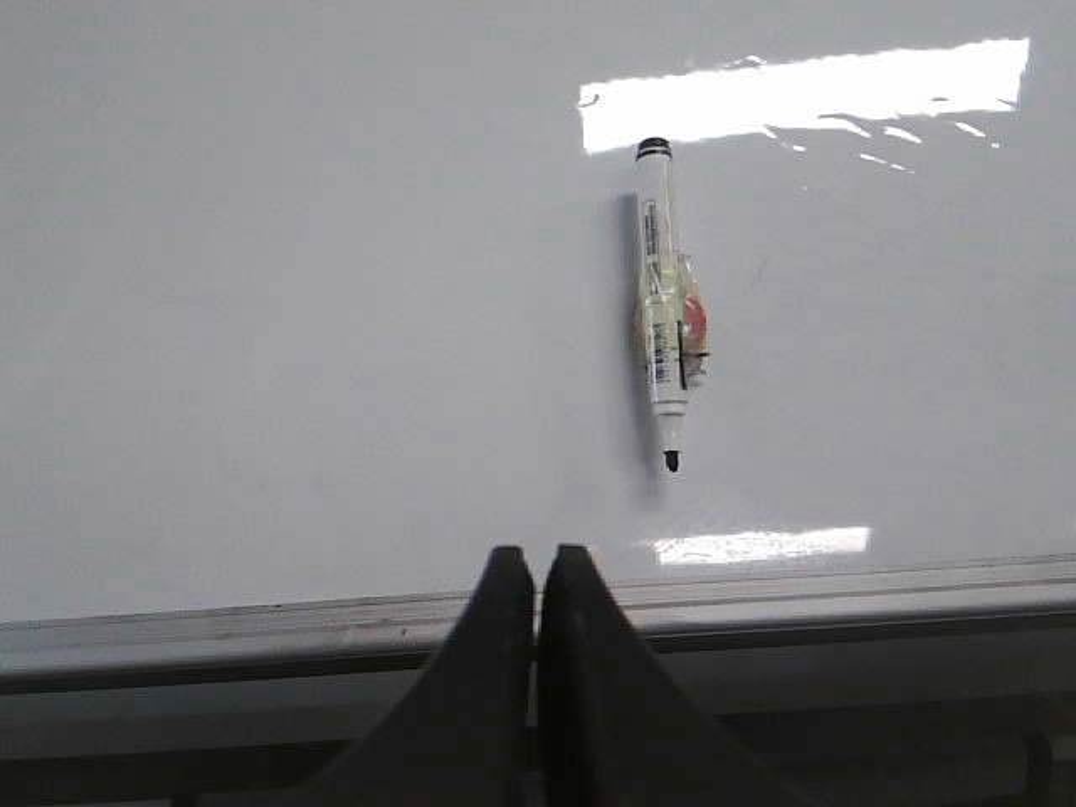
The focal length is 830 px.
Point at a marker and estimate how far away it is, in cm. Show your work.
Position in the image: (669, 303)
Edge pixels: (668, 143), (675, 471)
Span in pixels = √((675 - 668)² + (471 - 143)²) = 328 px
Physical span ≈ 13.3 cm
Depth = focal length · physical span / span in pixels = 830 · 13.3 / 328 = 33.7 cm
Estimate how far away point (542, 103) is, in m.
0.373
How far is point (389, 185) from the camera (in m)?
0.362
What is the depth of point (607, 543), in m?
0.324
